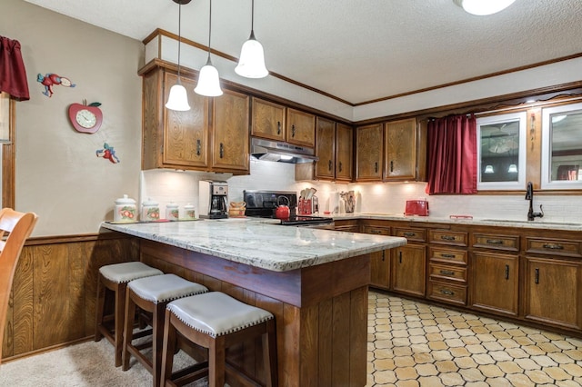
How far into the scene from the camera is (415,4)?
7.44ft

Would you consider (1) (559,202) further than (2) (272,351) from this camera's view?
Yes

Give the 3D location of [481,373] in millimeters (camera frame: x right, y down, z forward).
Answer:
(1254, 1189, 2121)

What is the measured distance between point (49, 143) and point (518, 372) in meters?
3.67

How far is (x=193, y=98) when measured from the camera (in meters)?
2.86

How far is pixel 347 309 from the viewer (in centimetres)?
171

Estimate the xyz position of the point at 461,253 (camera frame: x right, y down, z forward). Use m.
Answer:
(1.76, 0.62, 3.32)

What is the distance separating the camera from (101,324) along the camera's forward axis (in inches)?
97.1

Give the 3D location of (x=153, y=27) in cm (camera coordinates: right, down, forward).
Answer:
(-113, -136, 263)

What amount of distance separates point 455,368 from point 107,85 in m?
3.40

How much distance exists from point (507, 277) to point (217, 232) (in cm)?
274

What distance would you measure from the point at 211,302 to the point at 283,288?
0.39 meters

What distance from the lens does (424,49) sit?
2.94 m

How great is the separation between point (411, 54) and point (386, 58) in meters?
0.23

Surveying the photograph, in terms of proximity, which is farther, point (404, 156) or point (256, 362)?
point (404, 156)

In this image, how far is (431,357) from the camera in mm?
2328

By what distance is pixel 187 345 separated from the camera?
226 centimetres

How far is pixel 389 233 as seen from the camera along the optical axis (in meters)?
3.85

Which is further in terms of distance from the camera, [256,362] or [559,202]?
[559,202]

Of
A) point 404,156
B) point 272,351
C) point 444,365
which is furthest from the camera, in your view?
point 404,156

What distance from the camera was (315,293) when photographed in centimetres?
148

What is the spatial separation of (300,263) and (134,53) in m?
2.61

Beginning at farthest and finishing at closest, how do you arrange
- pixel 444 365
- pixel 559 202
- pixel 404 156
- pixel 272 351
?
pixel 404 156 > pixel 559 202 > pixel 444 365 > pixel 272 351
